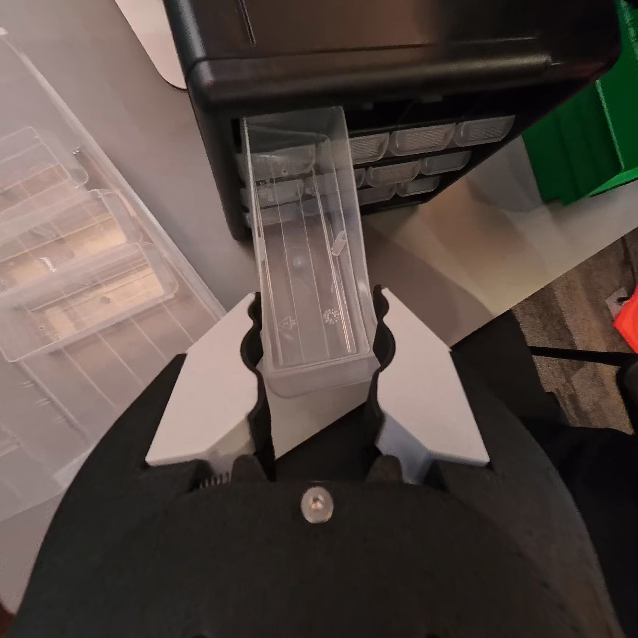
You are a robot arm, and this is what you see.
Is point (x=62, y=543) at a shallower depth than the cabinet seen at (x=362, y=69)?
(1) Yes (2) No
(1)
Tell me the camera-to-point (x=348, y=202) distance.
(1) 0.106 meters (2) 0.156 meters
(2)
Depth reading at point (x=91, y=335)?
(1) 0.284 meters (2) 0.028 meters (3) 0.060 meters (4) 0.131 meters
(1)
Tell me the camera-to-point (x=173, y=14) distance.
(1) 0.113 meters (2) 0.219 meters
(1)
